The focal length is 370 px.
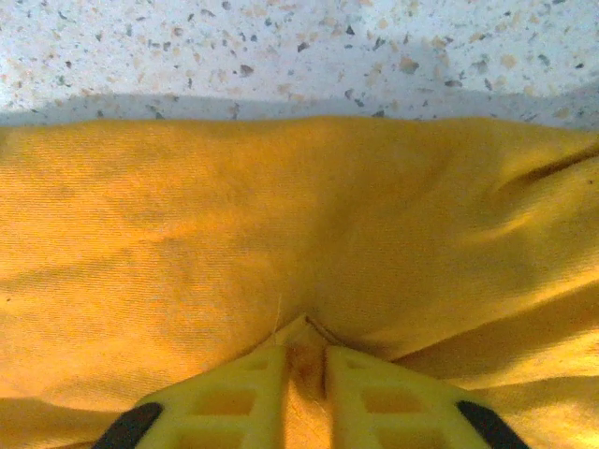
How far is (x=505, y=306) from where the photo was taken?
0.258ft

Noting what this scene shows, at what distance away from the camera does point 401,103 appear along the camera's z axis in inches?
3.46

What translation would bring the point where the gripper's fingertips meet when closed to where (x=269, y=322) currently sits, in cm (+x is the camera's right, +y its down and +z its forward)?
(-1.0, -1.0, 0.2)

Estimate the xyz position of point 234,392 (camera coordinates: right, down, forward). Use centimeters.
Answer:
(-1.3, 3.2, 7.1)

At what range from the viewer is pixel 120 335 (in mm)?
105

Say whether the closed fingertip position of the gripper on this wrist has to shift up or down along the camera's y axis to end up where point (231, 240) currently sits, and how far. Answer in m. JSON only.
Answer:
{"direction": "up", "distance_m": 0.031}

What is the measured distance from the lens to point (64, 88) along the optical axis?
4.19 inches

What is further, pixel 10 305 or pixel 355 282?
pixel 10 305

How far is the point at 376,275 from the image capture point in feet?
0.287

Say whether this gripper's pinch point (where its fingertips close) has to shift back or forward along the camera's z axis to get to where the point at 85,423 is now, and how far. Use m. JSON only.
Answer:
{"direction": "forward", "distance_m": 0.020}

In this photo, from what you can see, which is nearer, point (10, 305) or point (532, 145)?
point (532, 145)

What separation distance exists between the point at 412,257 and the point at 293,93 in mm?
50

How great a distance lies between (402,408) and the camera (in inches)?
2.81

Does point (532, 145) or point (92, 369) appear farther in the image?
point (92, 369)

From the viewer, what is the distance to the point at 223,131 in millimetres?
92

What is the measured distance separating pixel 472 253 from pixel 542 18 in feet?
0.176

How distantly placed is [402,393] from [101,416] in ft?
0.313

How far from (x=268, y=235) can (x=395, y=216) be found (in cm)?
3.1

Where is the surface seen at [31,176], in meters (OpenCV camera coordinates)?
(-0.074, -0.014, 0.100)

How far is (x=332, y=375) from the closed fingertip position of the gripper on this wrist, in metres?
0.019

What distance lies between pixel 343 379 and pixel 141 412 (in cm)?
3.7

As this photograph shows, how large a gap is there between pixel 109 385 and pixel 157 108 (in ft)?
0.273

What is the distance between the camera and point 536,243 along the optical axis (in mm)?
77

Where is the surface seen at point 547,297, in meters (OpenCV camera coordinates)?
(0.052, 0.015, 0.077)

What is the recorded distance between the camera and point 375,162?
8.5 centimetres
